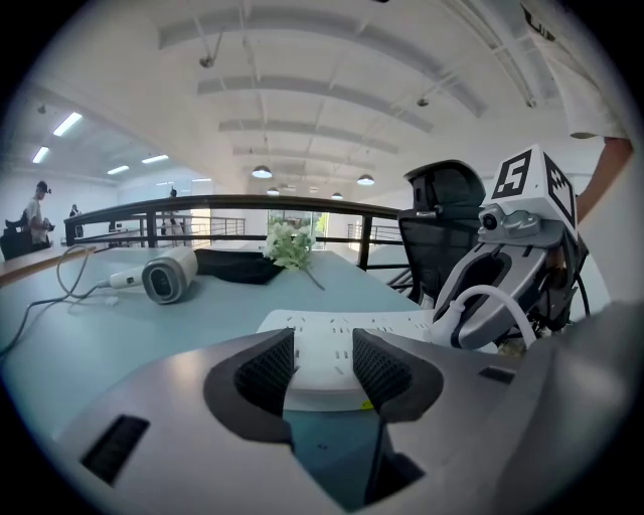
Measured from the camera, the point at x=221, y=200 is 70.4 centimetres away.
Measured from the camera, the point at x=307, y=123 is 326.3 centimetres away.
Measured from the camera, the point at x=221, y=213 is 439.4 centimetres away.
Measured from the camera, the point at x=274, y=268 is 34.7 centimetres away.
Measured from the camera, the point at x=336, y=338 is 11.4 centimetres away.
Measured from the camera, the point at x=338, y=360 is 9.7 centimetres away.
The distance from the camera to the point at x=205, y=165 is 295.8 centimetres.
